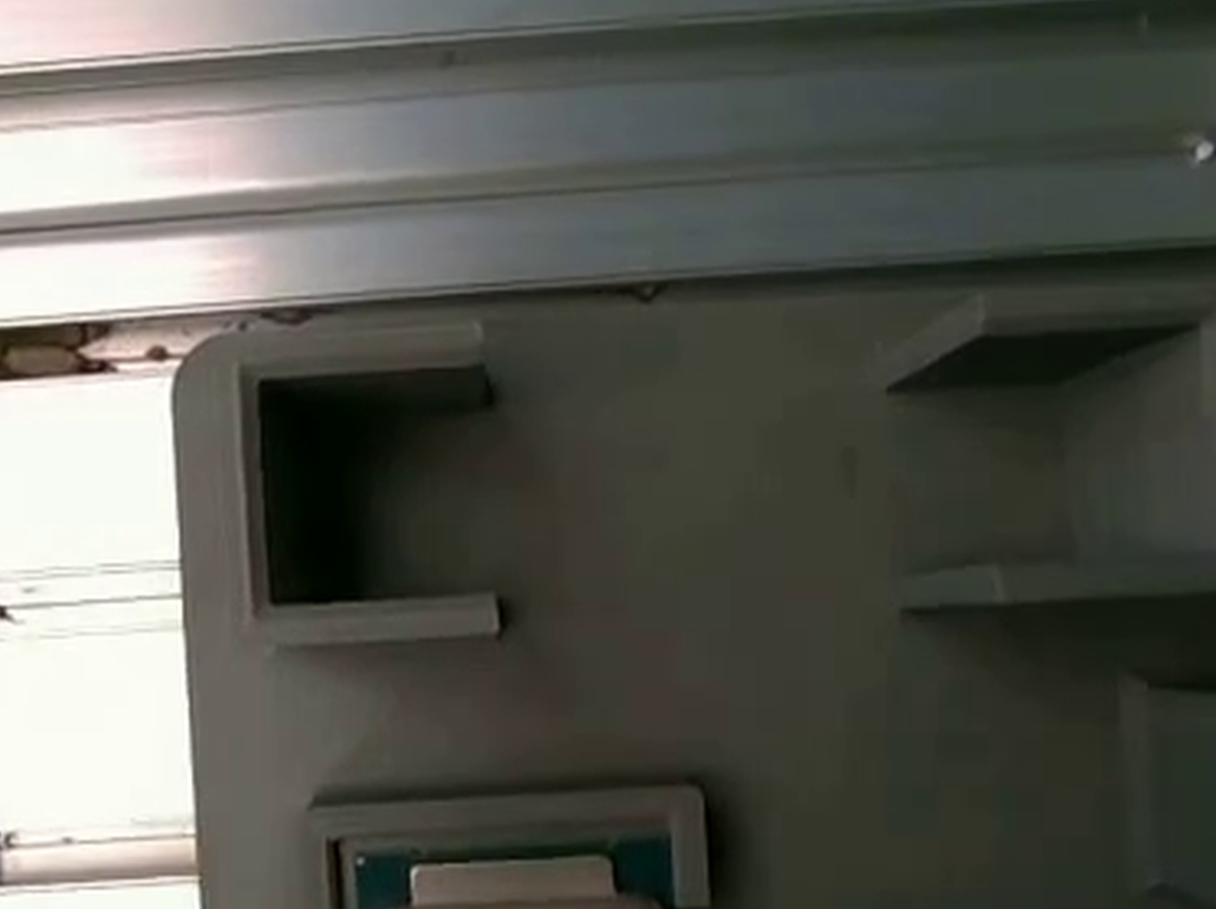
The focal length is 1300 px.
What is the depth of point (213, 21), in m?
0.20
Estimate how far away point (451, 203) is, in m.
0.20
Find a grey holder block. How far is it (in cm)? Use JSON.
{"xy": [1074, 421], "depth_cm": 19.1}
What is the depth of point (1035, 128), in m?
0.20
